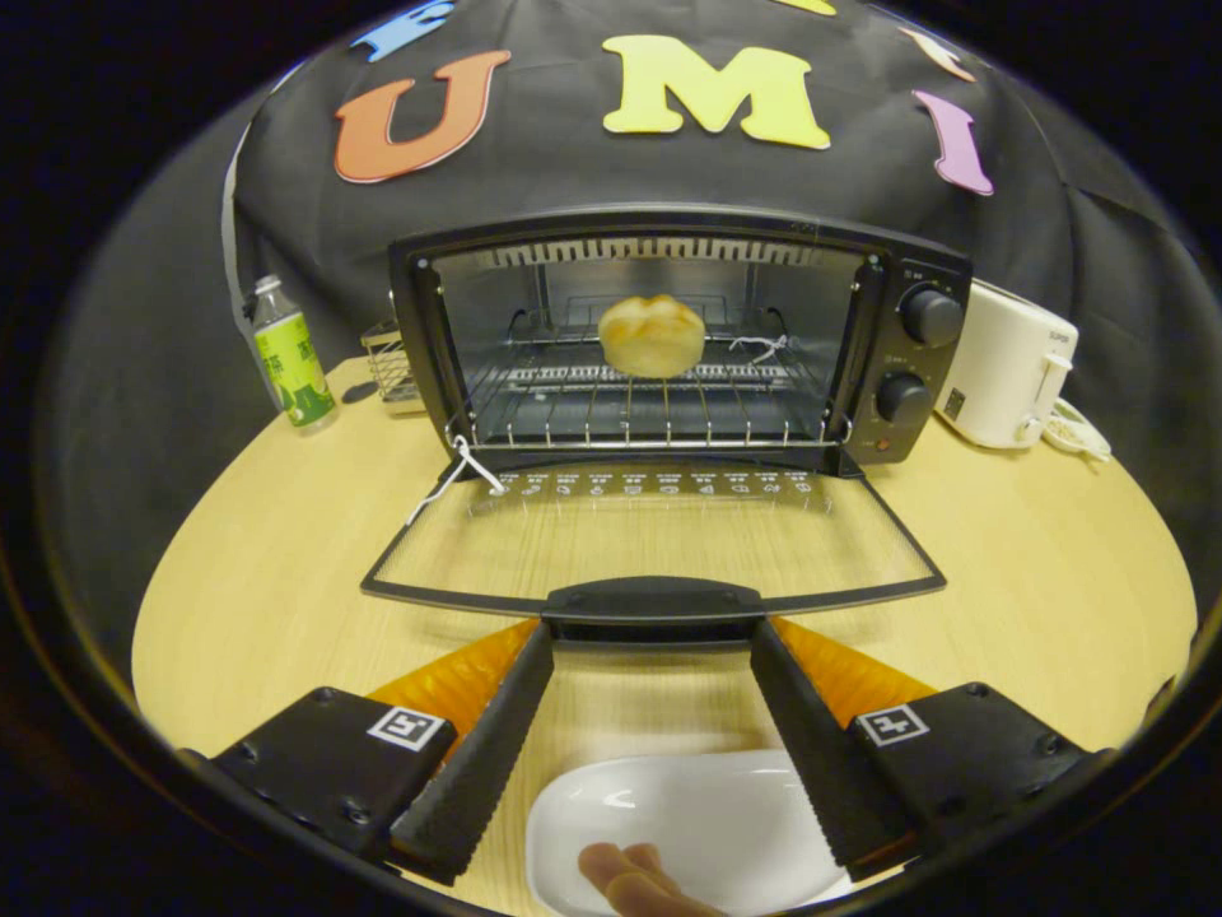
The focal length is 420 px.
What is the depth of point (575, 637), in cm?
14.9
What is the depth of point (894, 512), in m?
0.24
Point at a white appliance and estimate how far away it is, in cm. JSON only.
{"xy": [999, 424], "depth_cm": 28.0}
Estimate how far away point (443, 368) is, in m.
0.21
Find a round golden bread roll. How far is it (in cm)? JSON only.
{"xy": [654, 329], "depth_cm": 22.5}
